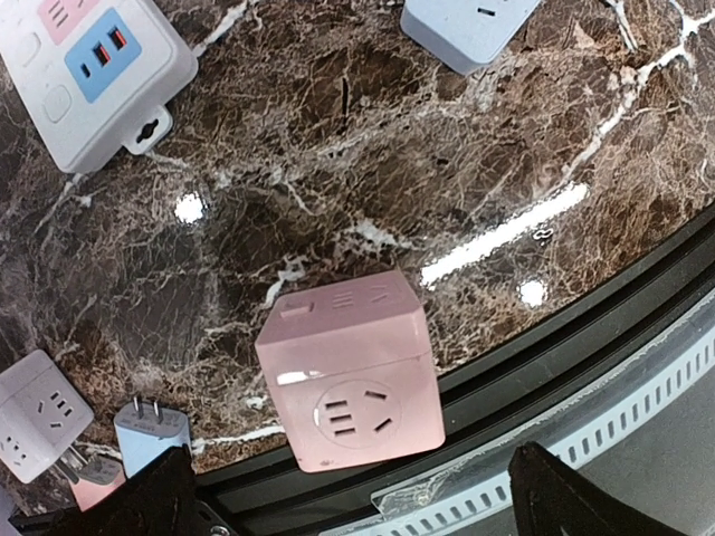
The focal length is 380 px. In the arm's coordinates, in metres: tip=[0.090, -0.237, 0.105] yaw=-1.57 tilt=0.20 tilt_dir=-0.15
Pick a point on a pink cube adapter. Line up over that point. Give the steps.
Pink cube adapter: pixel (343, 348)
Spot straight below the gripper: (353, 402)
Error right in the image ≈ -0.003 m
Error up in the image ≈ 0.021 m
Image right, in the arm's axes = (cos(yaw), sin(yaw)) = (cos(-1.57), sin(-1.57)) = (0.001, -1.000)
Image up, in the arm's axes = (-sin(yaw), cos(yaw)) = (1.000, 0.001)
Move = error right × image right + error up × image up = -0.003 × (0.001, -1.000) + 0.021 × (1.000, 0.001) = (0.021, 0.003) m
Goal = tip + move = (0.090, -0.237) + (0.021, 0.003) = (0.111, -0.234) m
Distance to move = √(0.021² + 0.003²) = 0.021 m
Lined up before the move (within 0.02 m)? 0.021 ≥ 0.02, so no
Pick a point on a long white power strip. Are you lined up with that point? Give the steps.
Long white power strip: pixel (97, 66)
Spot straight below the gripper: (353, 402)
Error right in the image ≈ -0.106 m
Error up in the image ≈ 0.134 m
Image right, in the arm's axes = (cos(yaw), sin(yaw)) = (cos(-1.57), sin(-1.57)) = (0.001, -1.000)
Image up, in the arm's axes = (-sin(yaw), cos(yaw)) = (1.000, 0.001)
Move = error right × image right + error up × image up = -0.106 × (0.001, -1.000) + 0.134 × (1.000, 0.001) = (0.134, 0.106) m
Goal = tip + move = (0.090, -0.237) + (0.134, 0.106) = (0.224, -0.131) m
Distance to move = √(0.134² + 0.106²) = 0.171 m
Lined up (within 0.02 m)? 0.171 ≥ 0.02, so no
